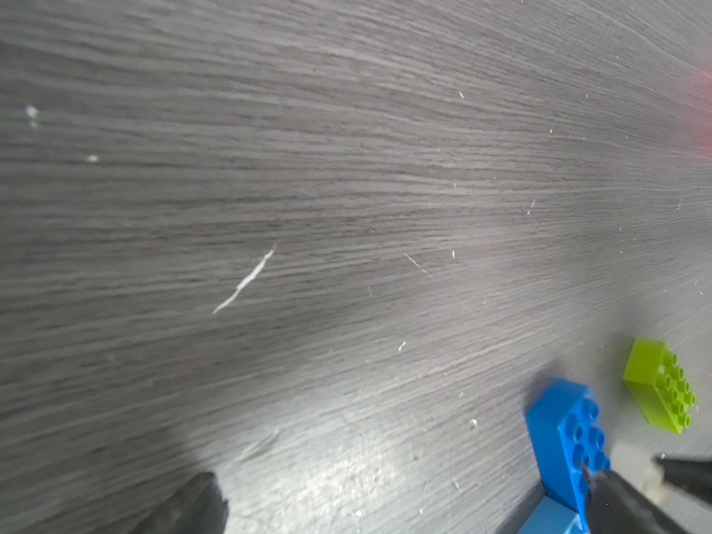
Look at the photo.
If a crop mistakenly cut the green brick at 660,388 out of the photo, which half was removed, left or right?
right
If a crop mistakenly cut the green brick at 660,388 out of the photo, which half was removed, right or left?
right
